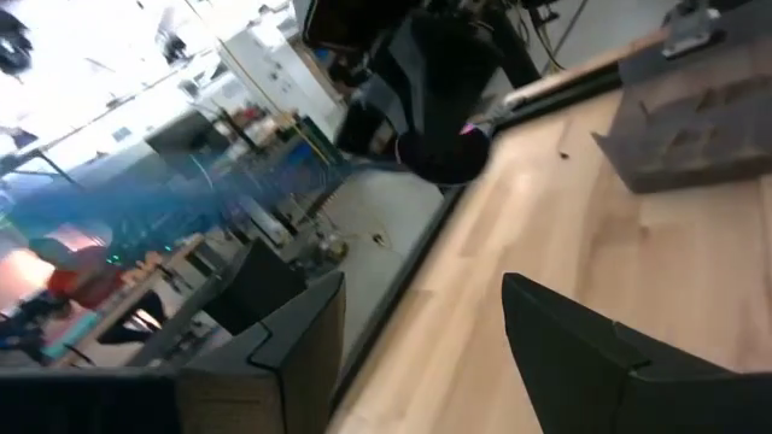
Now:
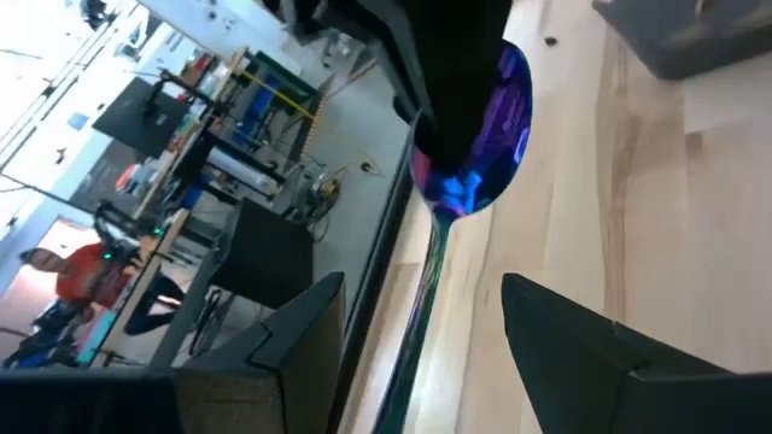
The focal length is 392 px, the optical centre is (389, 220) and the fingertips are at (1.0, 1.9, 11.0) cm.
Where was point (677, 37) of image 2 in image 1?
[645, 168]
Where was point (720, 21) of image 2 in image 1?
[672, 163]
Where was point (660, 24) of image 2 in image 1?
[637, 159]
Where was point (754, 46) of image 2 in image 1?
[689, 182]
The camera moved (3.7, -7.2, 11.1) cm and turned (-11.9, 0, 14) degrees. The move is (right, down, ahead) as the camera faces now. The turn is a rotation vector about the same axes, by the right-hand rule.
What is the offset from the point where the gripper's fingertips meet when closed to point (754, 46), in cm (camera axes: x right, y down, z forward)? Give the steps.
Same point in image 1: (689, 182)
Lens distortion: small
Corrected for the turn = (689, 182) rotated by (11.9, 0, -14) degrees = (679, 20)
Shift in x = 679 - 754 = -75 px
Pixels from centre = 679 - 389 = 290 px
Depth = (focal length * move right - pixels from centre * move ahead) / shift = (392 * 3.7 - 290 * 11.1) / (-75) = (1450.4 - 3219) / (-75) = -1768.6 / (-75) = 23.6 cm
Right of the camera ≈ 22.2 cm
Down from the camera ≈ -10.6 cm
Offset = (right, down, depth) - fingertips = (22.2, -10.6, 23.6) - (1.0, 1.9, 11.0) = (21.2, -12.5, 12.6) cm
Between the fingers? no
